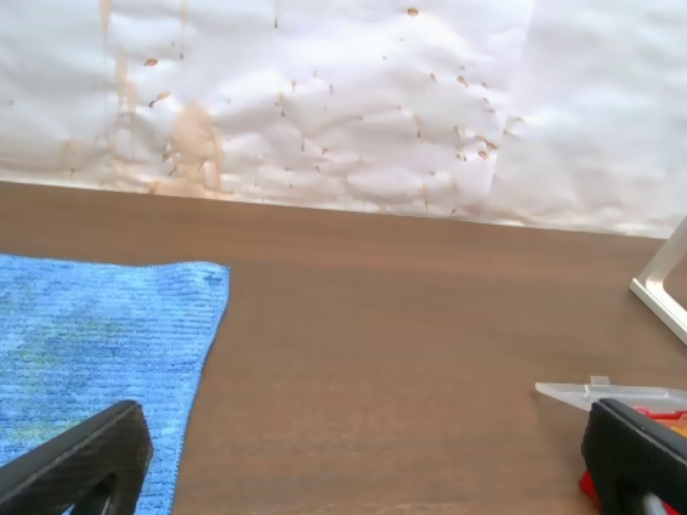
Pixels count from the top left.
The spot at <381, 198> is 1.9 centimetres above the table.
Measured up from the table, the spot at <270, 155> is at 6.2 centimetres.
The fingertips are 17.3 centimetres off the table.
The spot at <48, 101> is 10.0 centimetres above the table.
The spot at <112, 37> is 17.8 centimetres above the table.
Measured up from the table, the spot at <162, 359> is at 0.0 centimetres.
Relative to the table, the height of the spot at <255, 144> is 7.4 centimetres.
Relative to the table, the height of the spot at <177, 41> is 18.3 centimetres.
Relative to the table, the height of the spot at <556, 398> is 0.0 centimetres.
